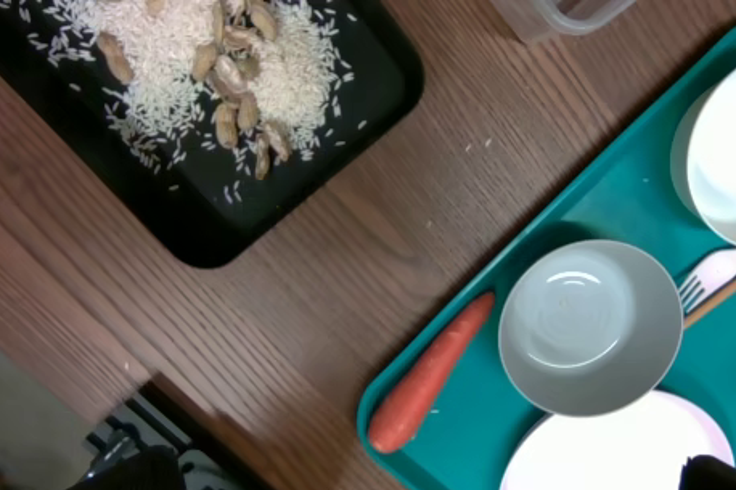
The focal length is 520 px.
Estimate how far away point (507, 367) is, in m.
0.34
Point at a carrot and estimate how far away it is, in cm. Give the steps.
Location: (396, 420)
Edges: (375, 449), (492, 294)
Apparent size = √((492 - 375)² + (449 - 294)²) = 194 px
Physical size ≈ 13.5 cm
Distance from the camera = focal length × physical size / apparent size = 520 × 13.5 / 194 = 36.2 cm
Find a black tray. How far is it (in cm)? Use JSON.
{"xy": [208, 227], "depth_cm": 34.5}
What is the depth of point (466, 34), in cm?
32.8
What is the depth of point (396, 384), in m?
0.37
